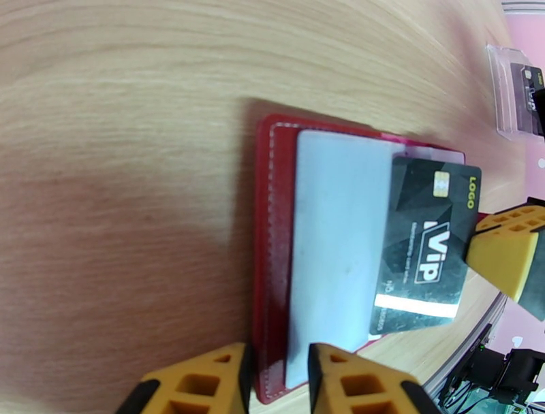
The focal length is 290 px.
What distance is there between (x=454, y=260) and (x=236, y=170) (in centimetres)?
11.4

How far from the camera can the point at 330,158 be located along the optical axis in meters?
0.086

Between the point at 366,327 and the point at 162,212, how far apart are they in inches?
3.85

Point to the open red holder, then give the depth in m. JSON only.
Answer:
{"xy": [272, 238], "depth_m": 0.081}

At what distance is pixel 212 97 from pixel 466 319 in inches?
13.15

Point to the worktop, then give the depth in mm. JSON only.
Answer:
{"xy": [122, 136], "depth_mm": 62}

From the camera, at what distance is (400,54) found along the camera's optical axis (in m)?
0.114

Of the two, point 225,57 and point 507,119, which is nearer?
point 225,57

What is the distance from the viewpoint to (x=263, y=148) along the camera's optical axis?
0.077 meters

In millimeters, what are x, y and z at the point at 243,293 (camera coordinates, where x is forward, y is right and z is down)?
(88, -10, 26)

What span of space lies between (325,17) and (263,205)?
3.00 inches

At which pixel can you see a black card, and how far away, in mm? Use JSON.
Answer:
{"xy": [426, 252], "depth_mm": 117}

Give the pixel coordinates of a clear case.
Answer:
(514, 95)

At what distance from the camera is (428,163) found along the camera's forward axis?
0.360 ft

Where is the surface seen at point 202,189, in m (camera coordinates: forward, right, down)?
(0.076, -0.020, -0.006)

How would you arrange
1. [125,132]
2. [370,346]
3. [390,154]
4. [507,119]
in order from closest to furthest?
1. [125,132]
2. [390,154]
3. [370,346]
4. [507,119]

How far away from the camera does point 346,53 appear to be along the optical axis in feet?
0.314

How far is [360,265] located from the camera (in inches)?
4.08

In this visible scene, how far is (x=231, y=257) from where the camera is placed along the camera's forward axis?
8.4 centimetres

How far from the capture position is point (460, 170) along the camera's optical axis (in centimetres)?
11.2

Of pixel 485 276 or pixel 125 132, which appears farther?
pixel 485 276
